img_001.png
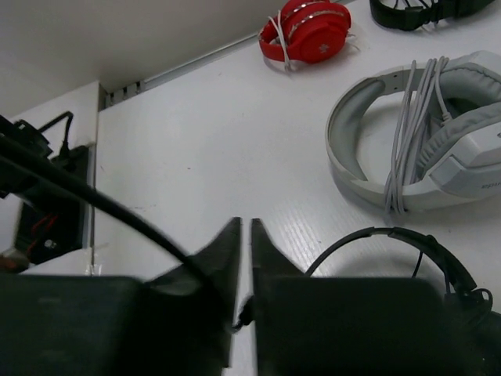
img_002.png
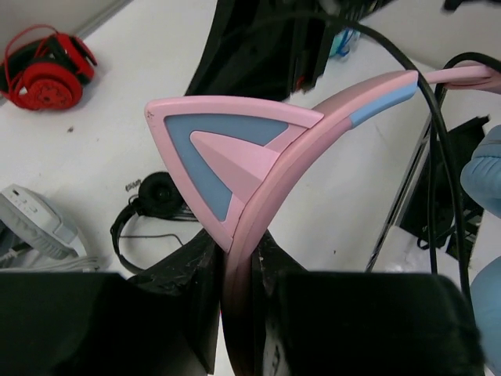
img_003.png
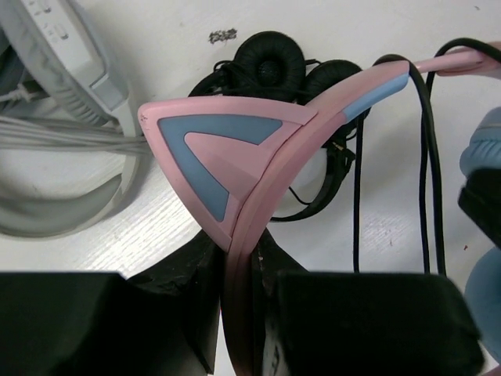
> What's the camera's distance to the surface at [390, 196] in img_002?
51.9 centimeters.
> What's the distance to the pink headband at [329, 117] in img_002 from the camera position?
9.1 centimeters.
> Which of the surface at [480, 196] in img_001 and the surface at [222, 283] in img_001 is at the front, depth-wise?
The surface at [222, 283] in img_001.
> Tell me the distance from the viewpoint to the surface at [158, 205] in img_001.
40.5 centimeters.
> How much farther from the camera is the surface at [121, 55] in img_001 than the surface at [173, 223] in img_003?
29.9 centimeters.
